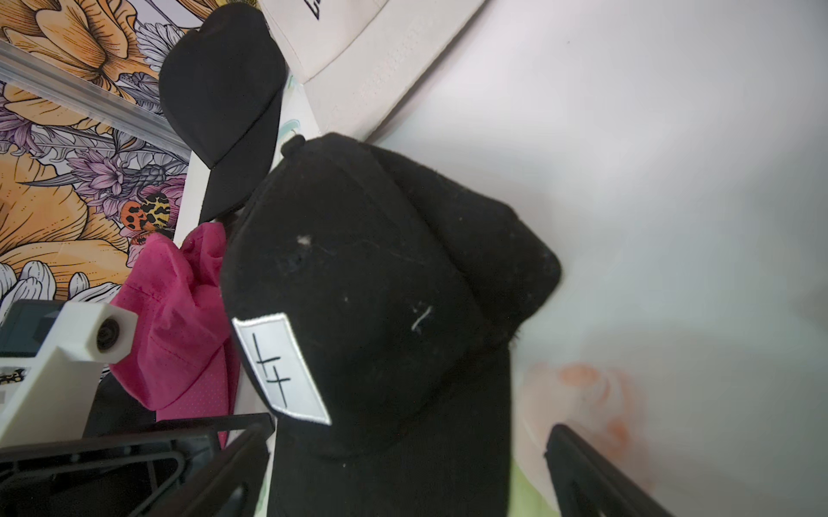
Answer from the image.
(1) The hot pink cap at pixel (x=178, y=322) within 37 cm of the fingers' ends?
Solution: yes
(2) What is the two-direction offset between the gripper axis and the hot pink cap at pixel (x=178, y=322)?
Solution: 19.2 cm left and 5.6 cm down
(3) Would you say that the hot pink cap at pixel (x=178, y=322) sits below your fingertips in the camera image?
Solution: no
